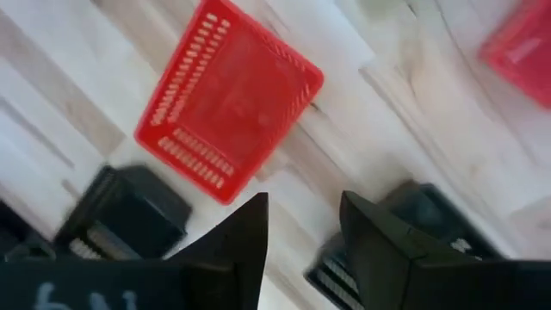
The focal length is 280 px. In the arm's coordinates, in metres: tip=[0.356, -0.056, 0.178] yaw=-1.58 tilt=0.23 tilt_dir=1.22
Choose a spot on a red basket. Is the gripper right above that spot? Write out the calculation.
Red basket: pixel (239, 84)
Where the gripper would land: (328, 124)
Error right in the image ≈ -0.091 m
Error up in the image ≈ 0.039 m
Image right, in the arm's axes = (cos(yaw), sin(yaw)) = (cos(-1.58), sin(-1.58)) = (-0.009, -1.000)
Image up, in the arm's axes = (-sin(yaw), cos(yaw)) = (1.000, -0.009)
Move = error right · image right + error up · image up = -0.091 · (-0.009, -1.000) + 0.039 · (1.000, -0.009) = (0.040, 0.091) m
Target = tip + move = (0.356, -0.056) + (0.040, 0.091) = (0.396, 0.035) m
Length of the move = √(0.040² + 0.091²) = 0.099 m
Lined up (within 0.02 m)? 0.099 ≥ 0.02, so no
